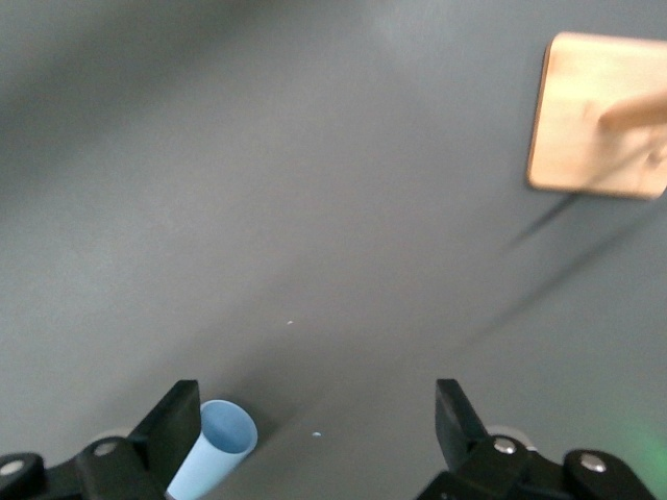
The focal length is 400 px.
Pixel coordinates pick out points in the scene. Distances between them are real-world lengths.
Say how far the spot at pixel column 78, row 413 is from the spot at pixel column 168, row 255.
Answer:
246mm
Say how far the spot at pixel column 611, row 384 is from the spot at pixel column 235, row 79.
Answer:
590mm
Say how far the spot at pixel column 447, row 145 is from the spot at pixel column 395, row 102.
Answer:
76mm
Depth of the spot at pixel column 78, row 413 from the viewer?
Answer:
515mm
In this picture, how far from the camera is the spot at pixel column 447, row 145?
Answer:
455mm
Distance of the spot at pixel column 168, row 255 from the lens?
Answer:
478mm
